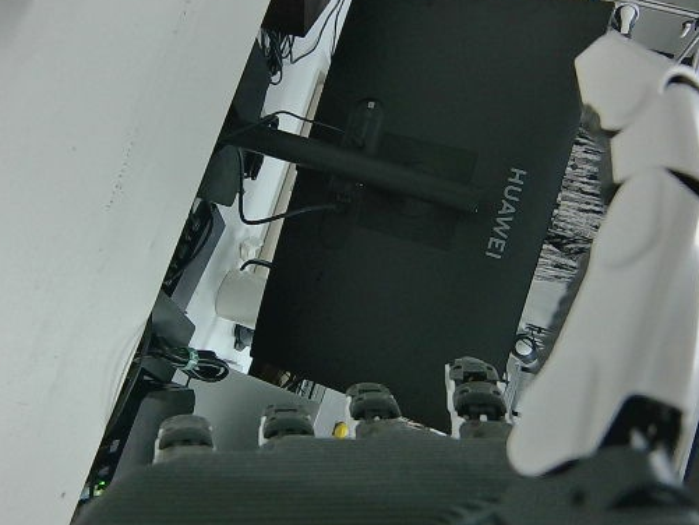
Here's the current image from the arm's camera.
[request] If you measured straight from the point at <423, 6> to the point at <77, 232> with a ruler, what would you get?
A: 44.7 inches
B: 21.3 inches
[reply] B
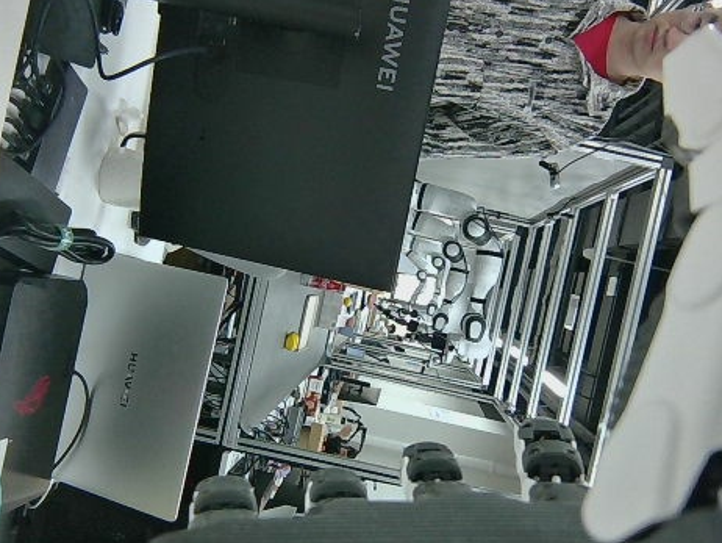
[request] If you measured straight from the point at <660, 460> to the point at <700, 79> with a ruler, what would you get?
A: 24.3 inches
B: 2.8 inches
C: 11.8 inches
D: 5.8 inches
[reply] B
